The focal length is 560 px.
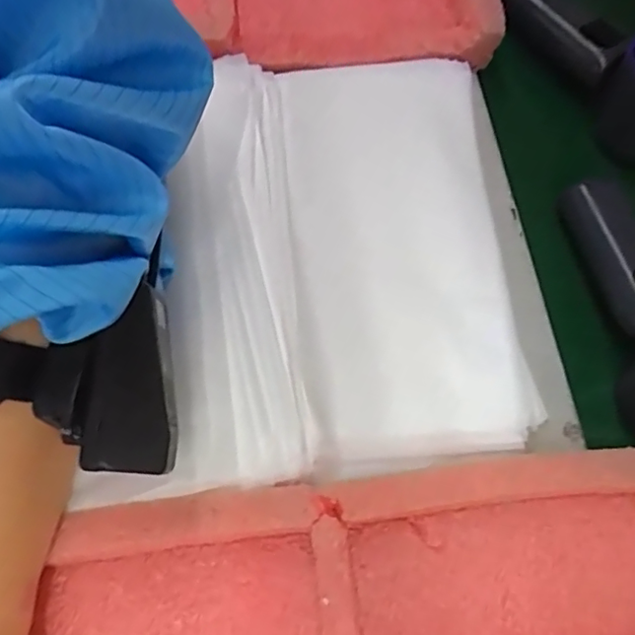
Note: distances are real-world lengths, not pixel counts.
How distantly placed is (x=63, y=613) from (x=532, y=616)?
20.1 cm

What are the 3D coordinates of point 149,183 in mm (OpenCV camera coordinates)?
(-62, -49, 215)

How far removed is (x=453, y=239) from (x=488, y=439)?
11.3 centimetres

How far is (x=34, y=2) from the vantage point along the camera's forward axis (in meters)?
0.19

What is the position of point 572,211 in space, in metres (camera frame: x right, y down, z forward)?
(0.154, -0.064, 0.336)

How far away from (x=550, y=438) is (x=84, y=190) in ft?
0.79

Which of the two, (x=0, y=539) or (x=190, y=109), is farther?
(x=190, y=109)

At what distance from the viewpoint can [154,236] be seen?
224mm

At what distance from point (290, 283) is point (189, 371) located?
0.07 meters

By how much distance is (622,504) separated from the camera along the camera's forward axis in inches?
10.09

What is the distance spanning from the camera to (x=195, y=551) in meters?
0.24

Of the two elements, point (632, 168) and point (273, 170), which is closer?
point (273, 170)

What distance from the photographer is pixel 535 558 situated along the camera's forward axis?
0.803 feet

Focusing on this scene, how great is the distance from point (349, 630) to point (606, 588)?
0.12 meters

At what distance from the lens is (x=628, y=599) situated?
241mm

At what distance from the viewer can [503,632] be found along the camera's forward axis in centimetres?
23.3

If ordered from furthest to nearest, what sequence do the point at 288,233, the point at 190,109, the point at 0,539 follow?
the point at 288,233 → the point at 190,109 → the point at 0,539

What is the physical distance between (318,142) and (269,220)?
2.29 inches

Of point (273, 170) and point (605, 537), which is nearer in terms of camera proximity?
point (605, 537)

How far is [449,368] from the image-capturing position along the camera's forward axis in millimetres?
278

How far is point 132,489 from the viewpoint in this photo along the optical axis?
0.777ft

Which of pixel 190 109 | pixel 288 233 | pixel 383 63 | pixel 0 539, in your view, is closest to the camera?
pixel 0 539

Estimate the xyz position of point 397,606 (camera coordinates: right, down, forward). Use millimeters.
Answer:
(35, 125, 235)
